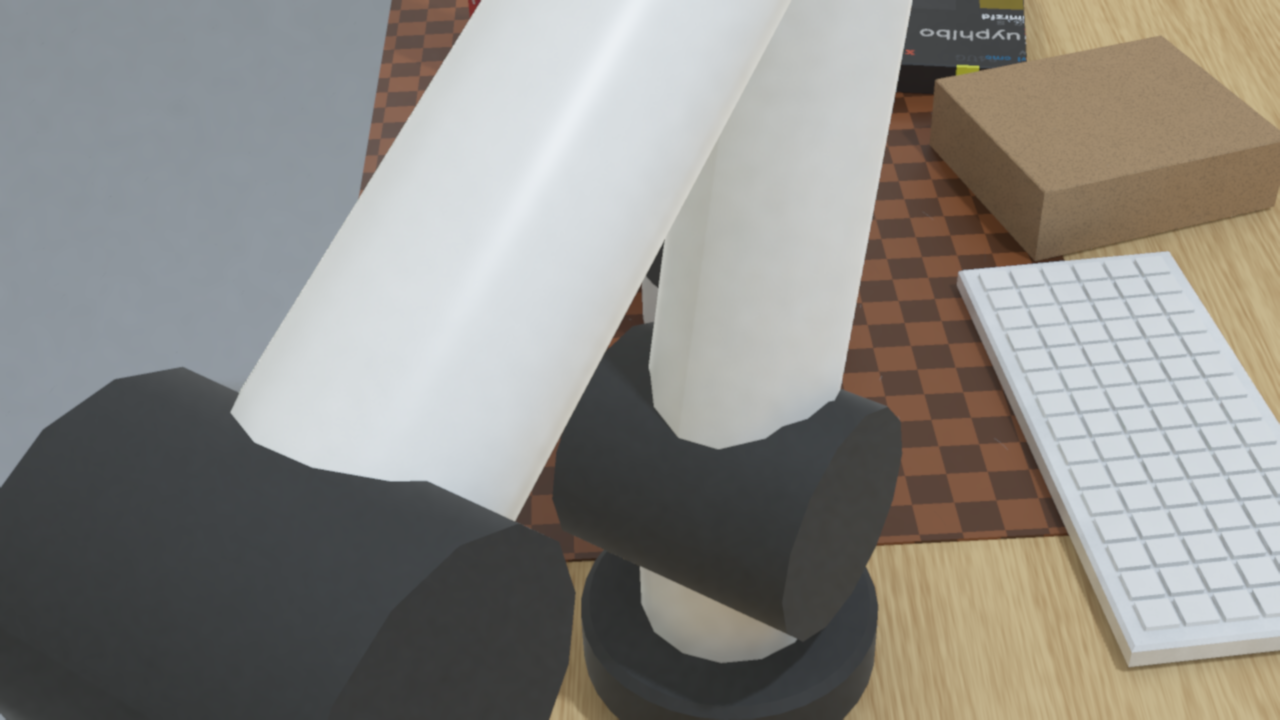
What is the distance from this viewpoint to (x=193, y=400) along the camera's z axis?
418mm

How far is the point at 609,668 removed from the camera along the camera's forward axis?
728 mm

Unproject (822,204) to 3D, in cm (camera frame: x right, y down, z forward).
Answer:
(6.8, -5.8, 61.4)

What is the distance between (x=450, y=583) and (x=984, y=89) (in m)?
0.787

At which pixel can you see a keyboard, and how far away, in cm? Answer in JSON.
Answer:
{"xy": [1144, 447], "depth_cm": 85.2}

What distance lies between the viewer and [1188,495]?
823mm

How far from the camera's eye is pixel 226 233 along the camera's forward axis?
2349 mm

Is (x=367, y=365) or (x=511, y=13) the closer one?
(x=367, y=365)

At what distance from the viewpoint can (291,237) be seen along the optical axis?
2336 millimetres

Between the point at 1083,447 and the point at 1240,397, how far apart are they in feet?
0.329

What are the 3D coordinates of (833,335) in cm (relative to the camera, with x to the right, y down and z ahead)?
(7.6, -1.0, 65.0)

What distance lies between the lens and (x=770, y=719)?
70.8 centimetres

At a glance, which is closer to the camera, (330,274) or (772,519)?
(330,274)

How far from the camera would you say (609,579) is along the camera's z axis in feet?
2.514

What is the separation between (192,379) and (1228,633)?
1.703 feet

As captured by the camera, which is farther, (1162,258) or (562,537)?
(1162,258)

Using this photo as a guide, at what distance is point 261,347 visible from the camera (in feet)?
7.018

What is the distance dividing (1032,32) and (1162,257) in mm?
320
